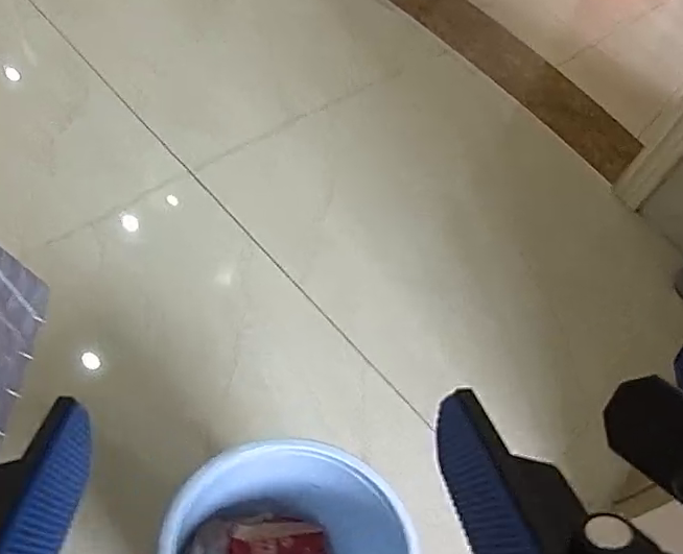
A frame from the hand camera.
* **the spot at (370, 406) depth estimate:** 0.954 m
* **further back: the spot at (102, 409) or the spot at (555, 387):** the spot at (555, 387)
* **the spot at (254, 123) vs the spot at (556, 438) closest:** the spot at (556, 438)
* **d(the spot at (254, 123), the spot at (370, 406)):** 0.587 m
